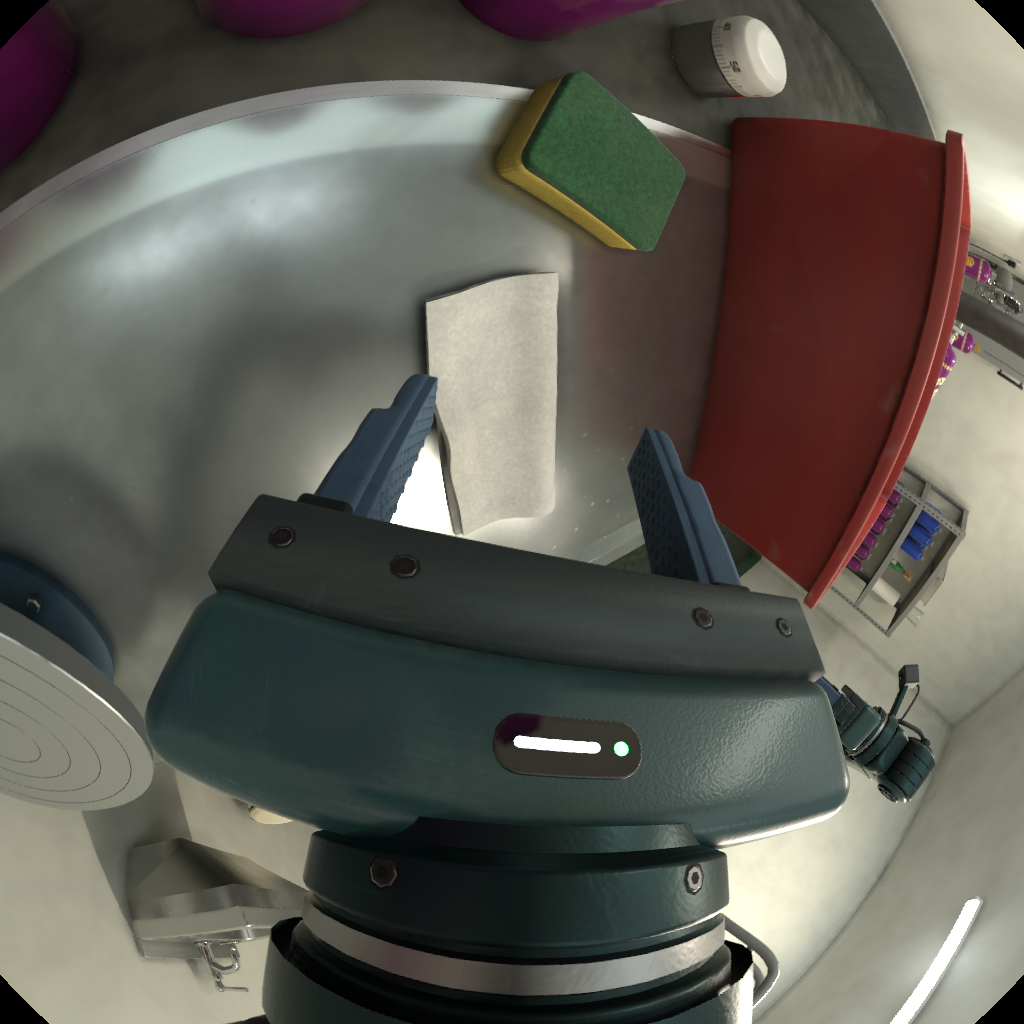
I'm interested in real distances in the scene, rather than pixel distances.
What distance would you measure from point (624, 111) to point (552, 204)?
6.6 cm

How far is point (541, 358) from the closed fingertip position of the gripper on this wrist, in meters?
0.082

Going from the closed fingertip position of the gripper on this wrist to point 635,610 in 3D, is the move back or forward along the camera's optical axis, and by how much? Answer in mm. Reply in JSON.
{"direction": "back", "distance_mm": 85}

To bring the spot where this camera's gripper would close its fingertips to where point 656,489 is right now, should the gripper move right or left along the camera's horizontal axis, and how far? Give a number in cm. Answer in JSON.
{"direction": "right", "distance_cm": 3.6}

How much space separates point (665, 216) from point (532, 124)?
0.092m

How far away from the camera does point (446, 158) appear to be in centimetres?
14.1

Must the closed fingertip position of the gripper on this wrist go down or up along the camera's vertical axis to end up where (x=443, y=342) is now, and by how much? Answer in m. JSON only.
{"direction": "up", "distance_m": 0.048}

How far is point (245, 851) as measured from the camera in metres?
0.944

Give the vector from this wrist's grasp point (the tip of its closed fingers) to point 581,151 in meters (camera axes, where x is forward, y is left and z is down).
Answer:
(-0.011, -0.022, -0.133)

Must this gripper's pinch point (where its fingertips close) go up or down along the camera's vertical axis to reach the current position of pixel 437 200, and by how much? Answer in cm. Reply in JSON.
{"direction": "up", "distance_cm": 11.1}

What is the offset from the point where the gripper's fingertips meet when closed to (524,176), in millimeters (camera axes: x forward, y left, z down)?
(-1, 4, -122)

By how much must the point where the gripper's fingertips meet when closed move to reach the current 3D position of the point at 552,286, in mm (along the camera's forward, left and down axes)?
(41, -11, -83)

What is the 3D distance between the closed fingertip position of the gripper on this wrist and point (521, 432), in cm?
9.0

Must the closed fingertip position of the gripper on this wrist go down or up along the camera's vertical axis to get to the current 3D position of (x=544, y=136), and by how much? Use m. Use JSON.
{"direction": "up", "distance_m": 0.129}

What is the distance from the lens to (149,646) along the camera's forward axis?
7.17 inches

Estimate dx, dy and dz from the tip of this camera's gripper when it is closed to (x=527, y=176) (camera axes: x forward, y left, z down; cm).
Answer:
(-0.2, 0.3, -12.1)

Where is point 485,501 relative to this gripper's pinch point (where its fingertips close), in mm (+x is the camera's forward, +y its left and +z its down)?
(110, 26, 26)

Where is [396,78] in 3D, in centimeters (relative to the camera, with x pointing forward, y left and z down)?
(10.4, 5.0, -18.8)

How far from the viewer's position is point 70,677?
9.3cm
